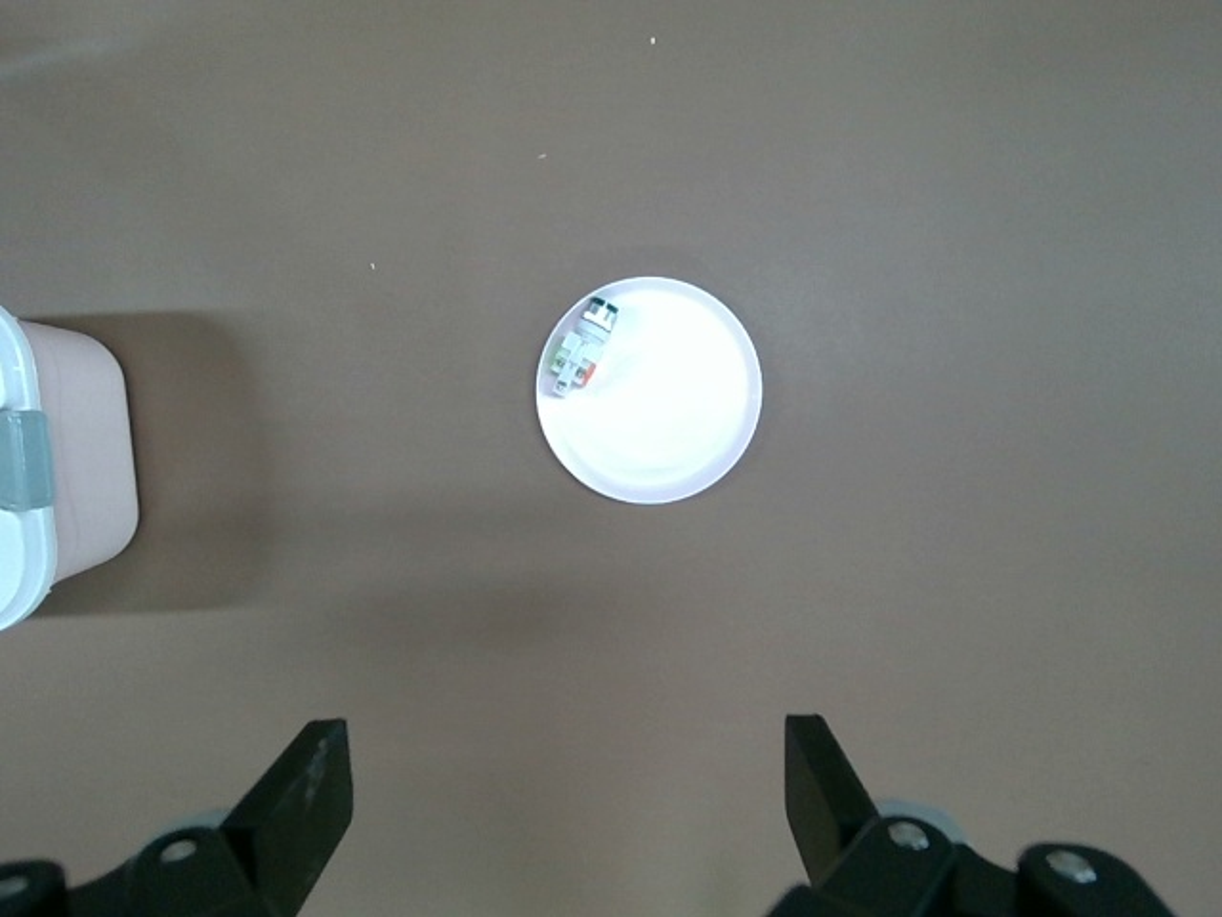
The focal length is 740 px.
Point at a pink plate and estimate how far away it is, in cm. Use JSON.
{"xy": [669, 409], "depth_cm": 61.9}
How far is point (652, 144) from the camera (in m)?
0.603
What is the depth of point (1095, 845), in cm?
64.7
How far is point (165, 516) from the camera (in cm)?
63.8
